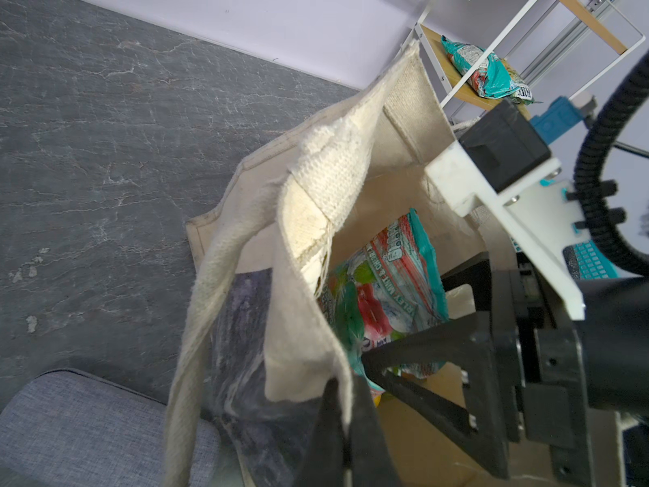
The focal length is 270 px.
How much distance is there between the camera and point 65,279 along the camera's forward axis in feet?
0.938

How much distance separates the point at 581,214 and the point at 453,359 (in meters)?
0.084

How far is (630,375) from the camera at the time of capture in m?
0.099

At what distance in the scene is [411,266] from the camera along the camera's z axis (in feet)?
0.504

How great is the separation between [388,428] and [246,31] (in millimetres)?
667

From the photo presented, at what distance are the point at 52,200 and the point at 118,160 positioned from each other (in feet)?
0.263

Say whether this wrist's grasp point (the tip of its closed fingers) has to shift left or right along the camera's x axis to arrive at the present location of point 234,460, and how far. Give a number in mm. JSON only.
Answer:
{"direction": "left", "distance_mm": 91}

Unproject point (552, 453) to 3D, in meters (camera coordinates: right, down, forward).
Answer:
(0.090, 0.077, 0.103)

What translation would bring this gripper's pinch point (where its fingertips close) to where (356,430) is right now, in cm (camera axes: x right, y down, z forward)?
(0.3, -0.5, -2.4)

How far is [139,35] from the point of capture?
18.23 inches

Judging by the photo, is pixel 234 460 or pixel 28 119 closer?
pixel 234 460

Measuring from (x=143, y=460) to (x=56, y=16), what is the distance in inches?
22.10

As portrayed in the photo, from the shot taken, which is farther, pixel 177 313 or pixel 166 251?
pixel 166 251

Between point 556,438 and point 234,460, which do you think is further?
point 234,460

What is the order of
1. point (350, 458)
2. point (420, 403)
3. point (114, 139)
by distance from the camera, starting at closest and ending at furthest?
point (350, 458), point (420, 403), point (114, 139)

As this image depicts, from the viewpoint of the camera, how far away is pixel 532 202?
11.6 centimetres

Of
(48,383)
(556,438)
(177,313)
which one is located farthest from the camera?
(177,313)

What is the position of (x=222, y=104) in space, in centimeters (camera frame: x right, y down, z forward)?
(-16.9, -21.8, 46.9)

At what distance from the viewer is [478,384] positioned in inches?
4.33

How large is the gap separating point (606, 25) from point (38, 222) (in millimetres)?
1119

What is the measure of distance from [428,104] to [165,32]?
0.541 metres

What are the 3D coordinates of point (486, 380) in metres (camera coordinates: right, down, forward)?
(0.065, 0.051, 0.107)

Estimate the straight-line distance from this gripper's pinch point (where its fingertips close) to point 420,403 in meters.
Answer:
0.072

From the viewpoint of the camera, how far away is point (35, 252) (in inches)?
11.27

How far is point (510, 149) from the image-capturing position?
11.0 cm

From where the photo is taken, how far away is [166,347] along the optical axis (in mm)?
292

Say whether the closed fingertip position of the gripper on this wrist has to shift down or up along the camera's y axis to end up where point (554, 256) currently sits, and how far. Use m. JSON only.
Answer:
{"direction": "up", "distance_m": 0.044}
